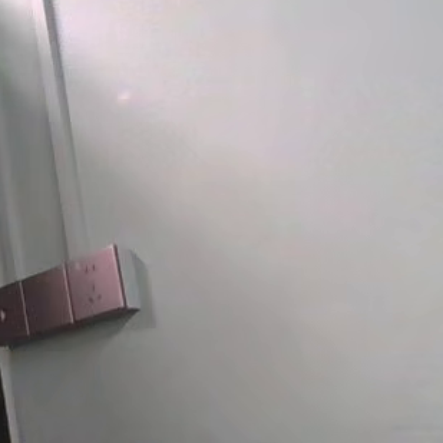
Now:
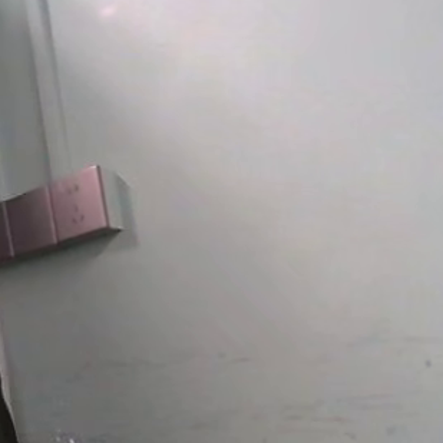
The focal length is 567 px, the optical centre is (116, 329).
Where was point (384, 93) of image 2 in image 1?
[406, 174]
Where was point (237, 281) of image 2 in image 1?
[259, 363]
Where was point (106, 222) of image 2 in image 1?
[124, 302]
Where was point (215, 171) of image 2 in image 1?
[234, 251]
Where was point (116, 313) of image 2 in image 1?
[134, 394]
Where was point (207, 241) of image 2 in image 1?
[227, 321]
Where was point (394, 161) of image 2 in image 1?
[420, 241]
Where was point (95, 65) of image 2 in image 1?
[112, 148]
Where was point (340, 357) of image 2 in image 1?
out of view
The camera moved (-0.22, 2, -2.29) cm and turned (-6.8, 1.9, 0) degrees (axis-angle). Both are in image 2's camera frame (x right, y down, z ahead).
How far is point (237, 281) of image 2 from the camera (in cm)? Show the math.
In image 1: (259, 363)
Lens distortion: small
Without the rotation = (259, 363) rotated by (6.8, -1.9, 0) degrees = (239, 296)
Disparity in y = 296 − 281 = 15 px
Pixels from centre = 296 − 329 = -33 px
Depth = (focal length × move down − pixels from centre × move ahead) / disparity = (567 × 2 − (-33) × (-2.29)) / 15 = (1134 − 75.57) / 15 = 1058.43 / 15 = 70.6 cm
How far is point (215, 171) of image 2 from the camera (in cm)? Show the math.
In image 1: (234, 251)
Lens distortion: small
Without the rotation = (234, 251) rotated by (6.8, -1.9, 0) degrees = (217, 182)
Disparity in y = 182 − 171 = 11 px
Pixels from centre = 182 − 329 = -147 px
Depth = (focal length × move down − pixels from centre × move ahead) / disparity = (567 × 2 − (-147) × (-2.29)) / 11 = (1134 − 336.63) / 11 = 797.37 / 11 = 72.5 cm
